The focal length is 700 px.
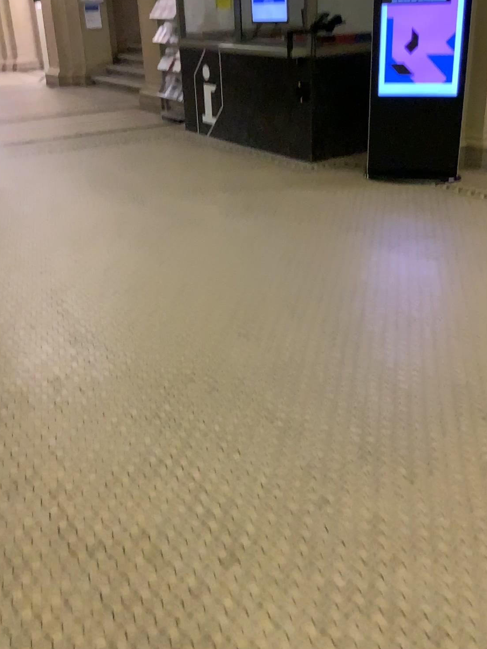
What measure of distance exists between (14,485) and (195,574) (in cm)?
75

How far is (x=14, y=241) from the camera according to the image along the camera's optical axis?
462 cm

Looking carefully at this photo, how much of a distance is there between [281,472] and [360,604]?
1.92 feet

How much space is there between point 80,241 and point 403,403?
267 centimetres

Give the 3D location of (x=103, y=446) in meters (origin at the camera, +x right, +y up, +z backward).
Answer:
(-0.49, -0.43, -2.47)

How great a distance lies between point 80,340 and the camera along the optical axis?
10.6 ft

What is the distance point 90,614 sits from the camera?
5.92 ft

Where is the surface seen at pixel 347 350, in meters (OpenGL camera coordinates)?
(0.45, -0.11, -3.05)

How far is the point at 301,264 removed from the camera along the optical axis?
4.04 meters

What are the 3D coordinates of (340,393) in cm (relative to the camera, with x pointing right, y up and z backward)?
(38, -27, -273)

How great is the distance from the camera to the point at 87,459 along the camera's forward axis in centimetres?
240

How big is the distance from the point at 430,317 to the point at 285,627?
1.92 metres

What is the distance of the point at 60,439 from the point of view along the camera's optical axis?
8.27ft

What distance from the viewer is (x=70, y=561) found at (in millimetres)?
1976

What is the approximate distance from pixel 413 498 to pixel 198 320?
5.05ft

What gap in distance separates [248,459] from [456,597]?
2.70 ft

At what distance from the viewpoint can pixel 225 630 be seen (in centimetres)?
173

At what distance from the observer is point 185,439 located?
2493 mm
